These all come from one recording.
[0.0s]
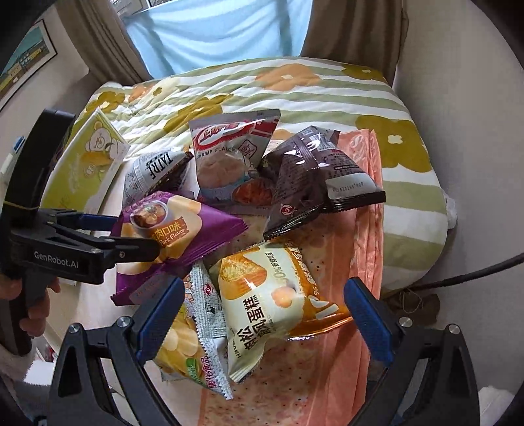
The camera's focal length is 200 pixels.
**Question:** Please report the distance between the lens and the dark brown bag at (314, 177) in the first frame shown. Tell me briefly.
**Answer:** Its depth is about 6.3 inches.

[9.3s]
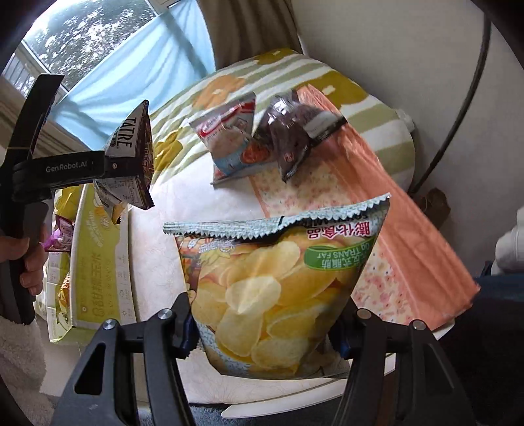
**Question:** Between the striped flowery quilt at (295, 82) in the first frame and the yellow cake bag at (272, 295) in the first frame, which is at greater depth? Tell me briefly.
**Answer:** My answer is the striped flowery quilt.

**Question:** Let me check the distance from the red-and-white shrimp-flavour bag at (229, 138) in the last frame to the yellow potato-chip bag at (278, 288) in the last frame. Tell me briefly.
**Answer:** About 9.2 inches, straight-line.

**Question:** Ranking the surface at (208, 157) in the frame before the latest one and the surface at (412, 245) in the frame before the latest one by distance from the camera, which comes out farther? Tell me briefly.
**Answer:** The surface at (412, 245) in the frame before the latest one, I'd say.

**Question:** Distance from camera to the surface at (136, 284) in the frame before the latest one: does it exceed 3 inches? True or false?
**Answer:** True.

